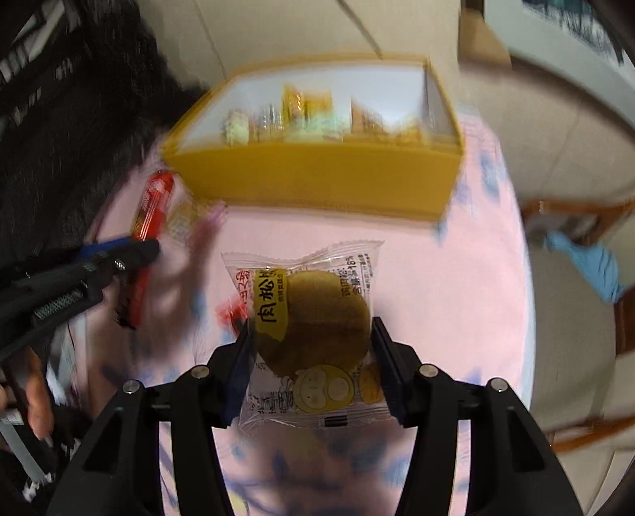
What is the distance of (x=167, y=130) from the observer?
46.6 cm

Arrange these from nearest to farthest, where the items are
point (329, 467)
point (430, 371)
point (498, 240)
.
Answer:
point (430, 371) → point (329, 467) → point (498, 240)

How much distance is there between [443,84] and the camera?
342 mm

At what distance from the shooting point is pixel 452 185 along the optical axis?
0.190 meters

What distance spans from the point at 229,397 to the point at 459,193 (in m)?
0.319

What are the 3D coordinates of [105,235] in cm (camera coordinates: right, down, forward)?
(-41.1, -4.5, 35.7)

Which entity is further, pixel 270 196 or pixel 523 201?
pixel 523 201

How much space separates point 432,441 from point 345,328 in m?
0.061

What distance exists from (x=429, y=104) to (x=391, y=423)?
15.74 inches

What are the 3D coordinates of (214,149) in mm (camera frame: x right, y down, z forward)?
(-102, -107, 216)

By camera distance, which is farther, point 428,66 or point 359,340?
point 428,66

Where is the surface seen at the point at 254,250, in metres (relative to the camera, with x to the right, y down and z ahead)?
(-0.074, -0.009, 0.288)

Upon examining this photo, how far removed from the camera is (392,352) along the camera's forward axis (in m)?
0.087

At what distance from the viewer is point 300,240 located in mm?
283

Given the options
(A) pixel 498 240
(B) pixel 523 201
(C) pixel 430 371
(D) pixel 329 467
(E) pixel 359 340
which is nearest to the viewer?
(C) pixel 430 371

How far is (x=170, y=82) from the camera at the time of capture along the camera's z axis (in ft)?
1.140

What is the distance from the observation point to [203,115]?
0.959 ft

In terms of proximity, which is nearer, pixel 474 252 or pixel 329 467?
pixel 329 467

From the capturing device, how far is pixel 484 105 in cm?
34.6

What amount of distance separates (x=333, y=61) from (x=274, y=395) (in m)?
0.401

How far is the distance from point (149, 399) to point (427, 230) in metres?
0.280

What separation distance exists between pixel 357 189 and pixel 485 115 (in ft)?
1.322

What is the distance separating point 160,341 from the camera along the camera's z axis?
0.253 metres
